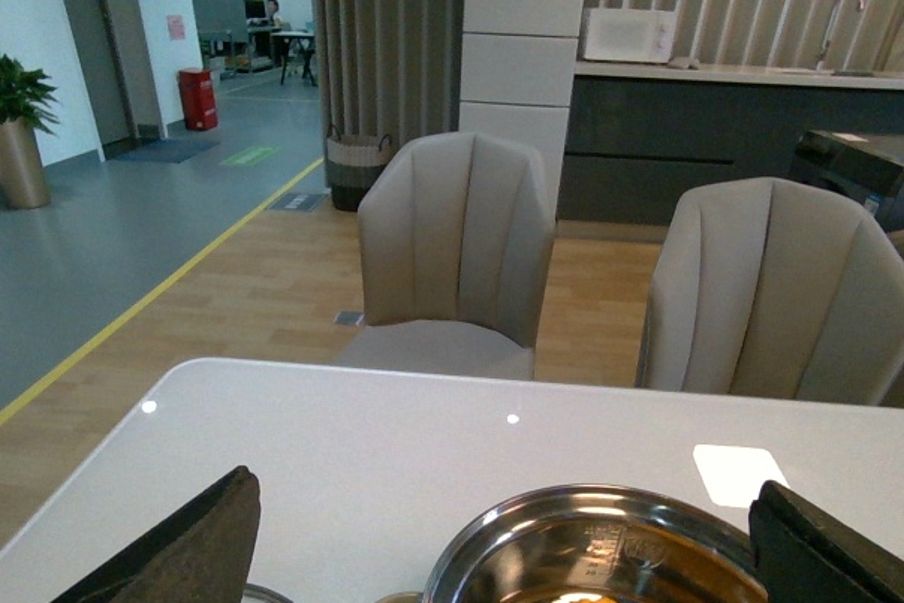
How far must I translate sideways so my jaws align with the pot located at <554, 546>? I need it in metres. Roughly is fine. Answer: For the pot located at <554, 546>: 0.06m right.
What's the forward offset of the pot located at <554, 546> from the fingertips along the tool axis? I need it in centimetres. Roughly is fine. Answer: 21cm forward.
